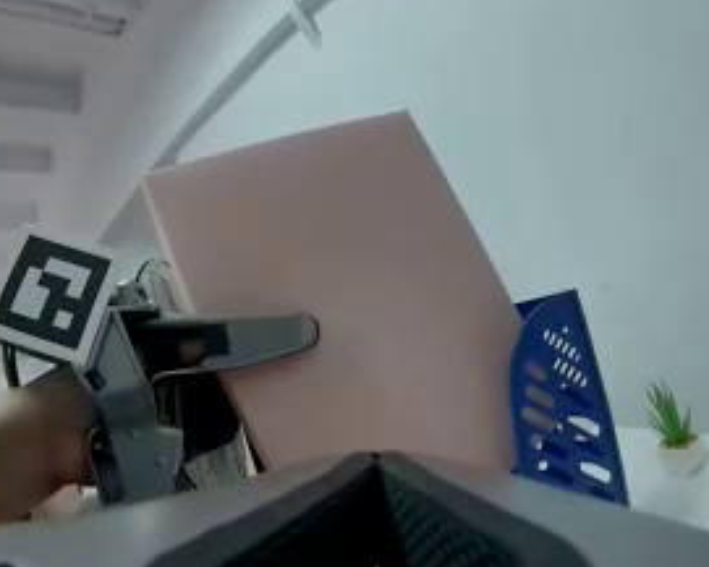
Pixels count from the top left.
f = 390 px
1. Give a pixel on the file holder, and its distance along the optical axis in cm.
(566, 393), 30.0 cm
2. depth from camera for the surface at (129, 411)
Around 19.1 cm.
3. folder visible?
Yes.
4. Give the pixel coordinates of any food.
I don't see any food in this image.
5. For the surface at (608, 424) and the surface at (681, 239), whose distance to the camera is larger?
The surface at (681, 239), by depth.
